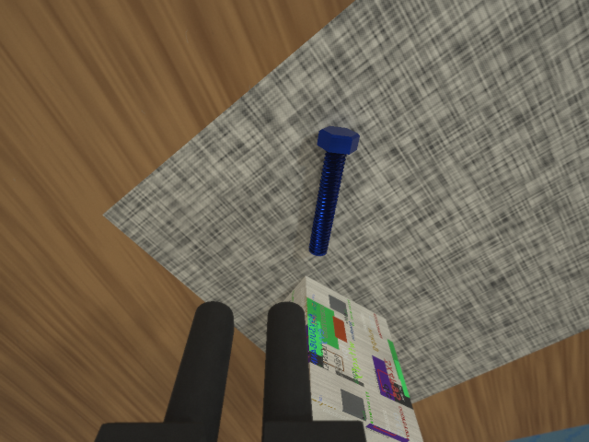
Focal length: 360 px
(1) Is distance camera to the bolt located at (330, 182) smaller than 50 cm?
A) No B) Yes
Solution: B) Yes
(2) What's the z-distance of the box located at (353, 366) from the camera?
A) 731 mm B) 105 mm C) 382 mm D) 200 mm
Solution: D) 200 mm
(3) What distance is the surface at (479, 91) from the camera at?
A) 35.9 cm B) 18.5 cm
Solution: B) 18.5 cm
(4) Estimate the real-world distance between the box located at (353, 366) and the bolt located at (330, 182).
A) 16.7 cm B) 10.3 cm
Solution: B) 10.3 cm
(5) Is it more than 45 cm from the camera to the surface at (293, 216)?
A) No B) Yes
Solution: A) No
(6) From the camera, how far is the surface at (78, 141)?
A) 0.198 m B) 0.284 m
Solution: A) 0.198 m
